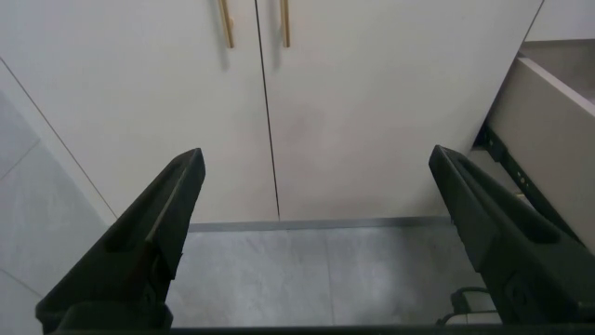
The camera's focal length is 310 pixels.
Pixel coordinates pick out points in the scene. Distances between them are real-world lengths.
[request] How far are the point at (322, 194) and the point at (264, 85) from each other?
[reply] approximately 0.282 metres
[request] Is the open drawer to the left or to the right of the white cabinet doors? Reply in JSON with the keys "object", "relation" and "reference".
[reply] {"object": "open drawer", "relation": "to the right of", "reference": "white cabinet doors"}
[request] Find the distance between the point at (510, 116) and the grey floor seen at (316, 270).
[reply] approximately 0.519 metres
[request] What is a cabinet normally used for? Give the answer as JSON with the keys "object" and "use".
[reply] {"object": "cabinet", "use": "storing things"}
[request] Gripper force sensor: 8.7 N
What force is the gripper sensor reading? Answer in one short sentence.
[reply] The gripper force sensor reads 8.7 N.
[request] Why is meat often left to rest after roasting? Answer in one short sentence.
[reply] Resting helps the meat keep its juices when it is cut.
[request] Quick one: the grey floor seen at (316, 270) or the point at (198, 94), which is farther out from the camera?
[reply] the grey floor seen at (316, 270)
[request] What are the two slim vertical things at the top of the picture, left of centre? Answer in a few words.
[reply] Gold-coloured cabinet handles
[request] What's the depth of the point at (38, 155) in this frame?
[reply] approximately 0.554 metres
